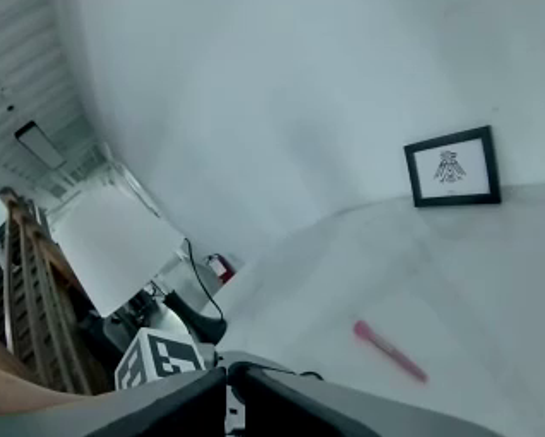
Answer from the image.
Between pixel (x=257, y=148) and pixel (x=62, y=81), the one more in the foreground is pixel (x=257, y=148).
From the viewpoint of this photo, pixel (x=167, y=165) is 1.59 m away.
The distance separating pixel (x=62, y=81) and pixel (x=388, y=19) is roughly 2.74 m.
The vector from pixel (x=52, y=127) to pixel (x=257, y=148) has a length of 2.93 m.
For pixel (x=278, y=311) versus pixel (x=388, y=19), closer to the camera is pixel (x=388, y=19).
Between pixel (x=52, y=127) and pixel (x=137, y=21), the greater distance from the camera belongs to pixel (x=52, y=127).
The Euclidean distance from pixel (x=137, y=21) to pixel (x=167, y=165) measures 0.96 m.
